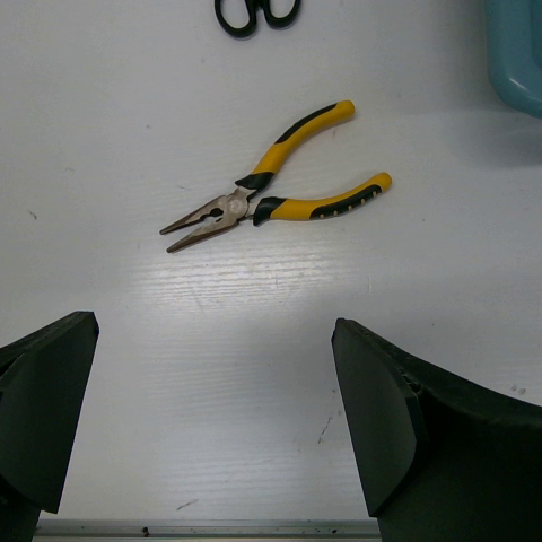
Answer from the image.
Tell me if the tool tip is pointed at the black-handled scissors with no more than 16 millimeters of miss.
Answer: Nope
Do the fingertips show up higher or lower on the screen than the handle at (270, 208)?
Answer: Lower
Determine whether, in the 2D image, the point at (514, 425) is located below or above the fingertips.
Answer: Below
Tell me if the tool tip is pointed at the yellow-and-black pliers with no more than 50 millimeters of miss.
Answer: Nope
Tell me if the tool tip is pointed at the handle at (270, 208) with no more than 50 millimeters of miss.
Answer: Nope
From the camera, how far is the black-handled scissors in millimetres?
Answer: 320 millimeters
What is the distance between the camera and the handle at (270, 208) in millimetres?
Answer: 307 millimeters
